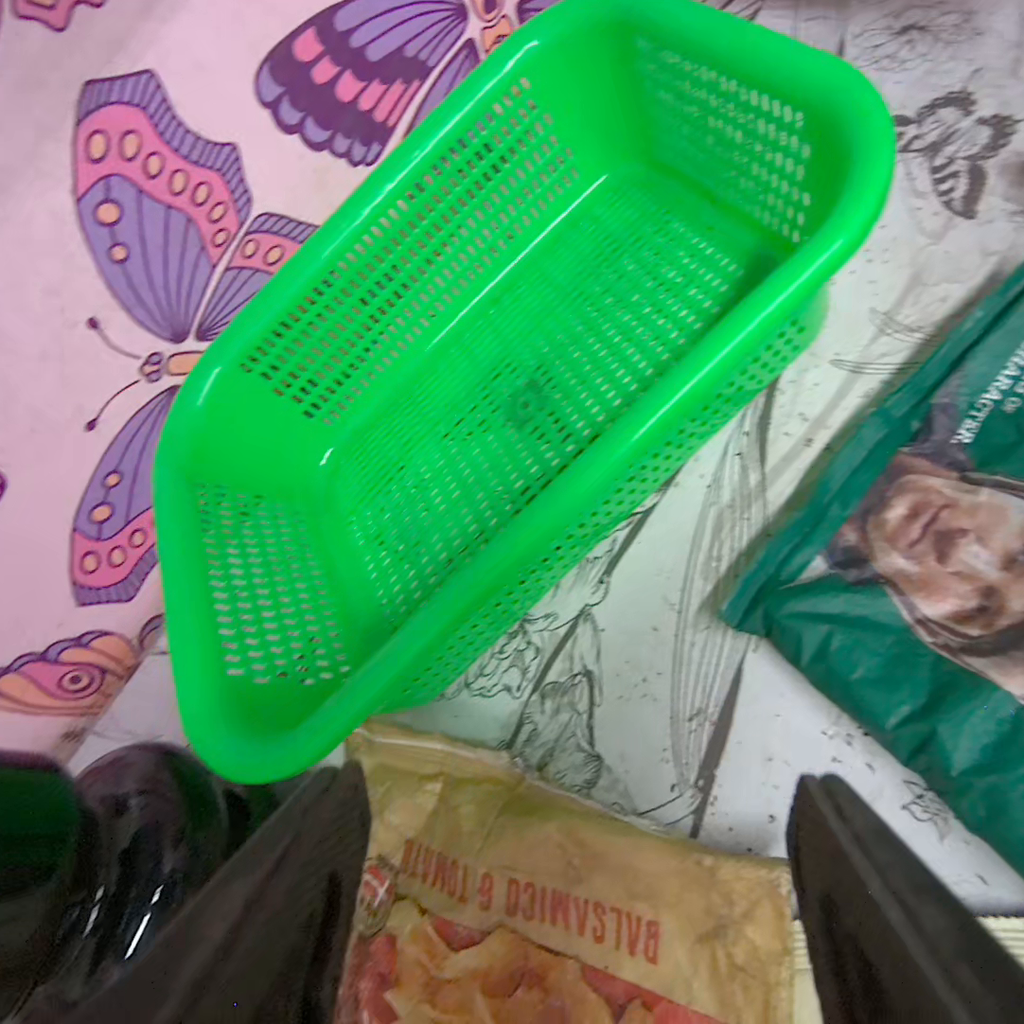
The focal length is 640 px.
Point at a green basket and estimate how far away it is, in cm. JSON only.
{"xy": [549, 296], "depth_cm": 39.8}
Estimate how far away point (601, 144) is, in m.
0.389
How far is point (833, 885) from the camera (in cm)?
8.3
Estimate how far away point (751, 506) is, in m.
0.296
